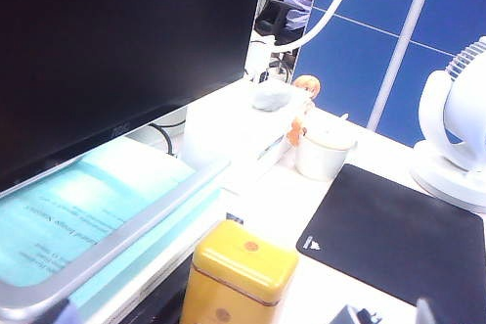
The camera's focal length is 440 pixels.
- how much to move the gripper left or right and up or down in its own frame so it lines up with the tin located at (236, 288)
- Left by 3.6 cm, down by 21.9 cm
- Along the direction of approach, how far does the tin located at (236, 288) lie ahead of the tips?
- Roughly 19.7 cm
